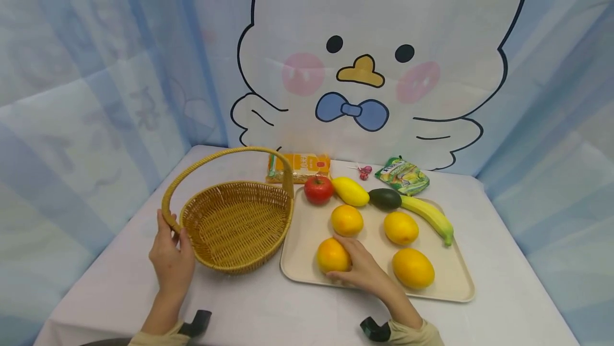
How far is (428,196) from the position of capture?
0.710 m

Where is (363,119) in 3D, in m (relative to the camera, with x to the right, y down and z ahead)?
(0.174, -0.184, 0.697)

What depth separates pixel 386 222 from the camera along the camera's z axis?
22.62 inches

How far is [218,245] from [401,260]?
41.1cm

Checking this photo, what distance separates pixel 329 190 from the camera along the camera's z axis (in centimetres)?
63.9

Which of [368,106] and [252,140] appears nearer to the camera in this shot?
[368,106]

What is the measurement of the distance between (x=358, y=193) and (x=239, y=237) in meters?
0.331

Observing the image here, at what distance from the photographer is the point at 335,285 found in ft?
1.645

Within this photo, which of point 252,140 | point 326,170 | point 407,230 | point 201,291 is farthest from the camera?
point 252,140

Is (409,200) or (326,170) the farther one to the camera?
(326,170)

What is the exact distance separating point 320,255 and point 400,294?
165 mm

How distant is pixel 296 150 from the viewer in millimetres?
818

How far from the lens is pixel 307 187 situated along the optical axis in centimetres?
63.3

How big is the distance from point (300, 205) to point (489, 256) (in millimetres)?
481

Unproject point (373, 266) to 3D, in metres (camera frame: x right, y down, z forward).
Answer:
(0.132, 0.193, 0.446)

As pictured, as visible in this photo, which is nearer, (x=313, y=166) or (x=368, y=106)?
(x=368, y=106)

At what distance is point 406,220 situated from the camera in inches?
21.67

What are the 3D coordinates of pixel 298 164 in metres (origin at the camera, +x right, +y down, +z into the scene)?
(-0.021, -0.036, 0.743)

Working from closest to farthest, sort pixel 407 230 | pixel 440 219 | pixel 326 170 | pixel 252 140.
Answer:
1. pixel 407 230
2. pixel 440 219
3. pixel 326 170
4. pixel 252 140

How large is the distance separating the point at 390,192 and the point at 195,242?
50.2 cm

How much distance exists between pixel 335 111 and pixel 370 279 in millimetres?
504

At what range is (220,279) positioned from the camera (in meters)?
0.497

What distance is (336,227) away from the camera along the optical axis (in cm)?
56.3
